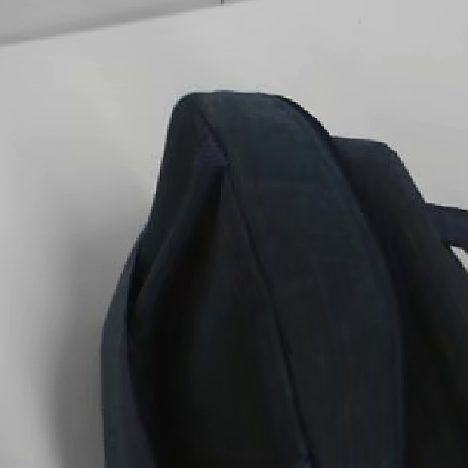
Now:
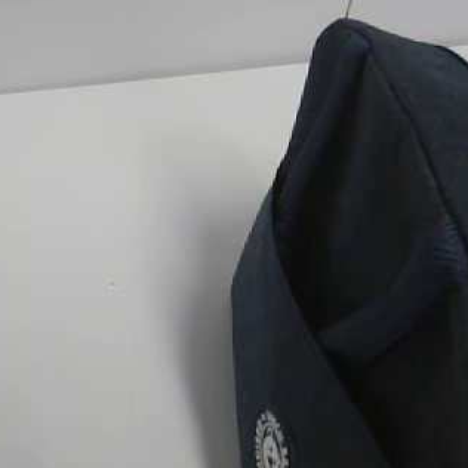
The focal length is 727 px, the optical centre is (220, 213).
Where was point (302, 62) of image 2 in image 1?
[184, 15]
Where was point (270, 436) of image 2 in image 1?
out of view
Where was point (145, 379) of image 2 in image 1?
[13, 447]
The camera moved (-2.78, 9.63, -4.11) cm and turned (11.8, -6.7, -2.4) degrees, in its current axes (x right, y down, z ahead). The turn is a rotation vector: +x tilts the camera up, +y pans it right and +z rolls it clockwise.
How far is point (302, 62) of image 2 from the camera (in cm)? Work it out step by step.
In image 1: (184, 15)
Lens distortion: small
Without the rotation = (184, 15) rotated by (-11.8, 6.7, 2.4) degrees = (274, 170)
Shift in y = 170 - 62 = 108 px
Pixels from centre = 170 - 213 = -43 px
Depth = (focal length * move down - pixels from centre * move ahead) / shift = (727 * 9.63 - (-43) * (-4.11)) / 108 = (7001.01 - 176.73) / 108 = 6824.28 / 108 = 63.2 cm
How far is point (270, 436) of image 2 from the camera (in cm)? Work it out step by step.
In image 1: out of view, so can't triangulate
Depth by eye ≈ 28.5 cm
